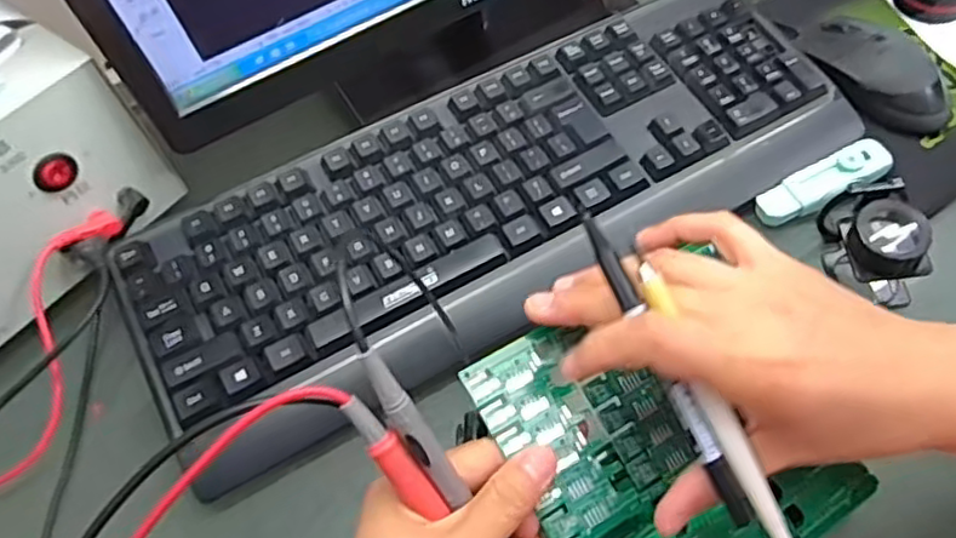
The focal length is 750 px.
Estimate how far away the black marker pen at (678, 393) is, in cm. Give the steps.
Edge pixels: (582, 211), (747, 525)
Physical span parallel to the image plane ≈ 13.6 cm
Span in the image = √((747 - 582)² + (525 - 211)²) = 355 px
Distance = focal length · physical span / span in the image = 750 · 13.6 / 355 = 28.7 cm
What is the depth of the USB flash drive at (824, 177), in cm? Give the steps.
Edge pixels: (757, 218), (887, 149)
Physical span parallel to the image plane ≈ 9.0 cm
Span in the image = √((887 - 757)² + (218 - 149)²) = 147 px
Distance = focal length · physical span / span in the image = 750 · 9.0 / 147 = 45.9 cm
